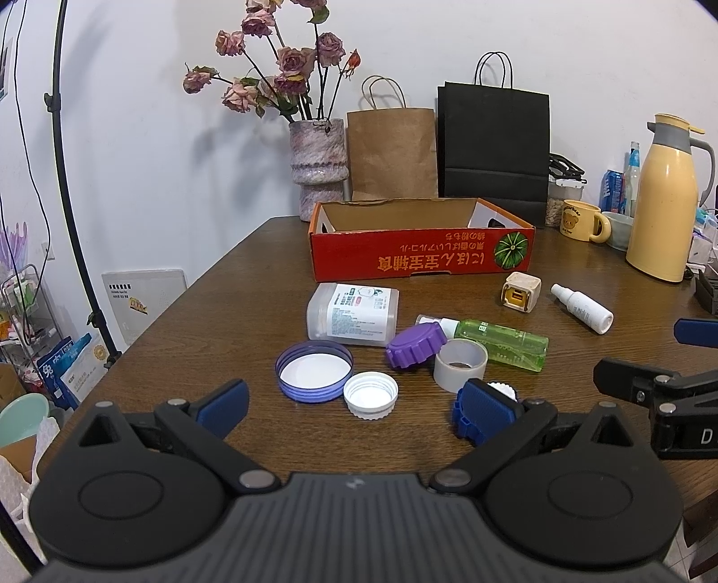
What's the depth to the beige cube located at [521, 292] (centimeters)? Leave out the unit.
Answer:
36.2
How far is the blue-rimmed lid located at [314, 370] to the brown paper bag located at [393, 153] (centimeters)? Leave out the unit.
Answer:
59.9
distance from the spot at [285, 441] to the white spray bottle located at [581, 307] (centimeters)? Leave out the unit.
Answer:
34.7
Distance to the spot at [142, 93] exceeds distance to the green bottle located at [501, 343] by how much (centimeters)? Leave out the unit.
Answer:
44.5
Which one is closer to the lens, the white cap located at [371, 395] or the white spray bottle located at [581, 307], in this image?
Answer:
white cap
Of the purple cap located at [416, 346] and the mug located at [581, 220], is the latter farther from the camera? True or false?
Answer:
True
Where along the depth axis is the blue-rimmed lid located at [314, 370], counting from the camera (centimeters)? Leave out the unit.
Answer:
29.0
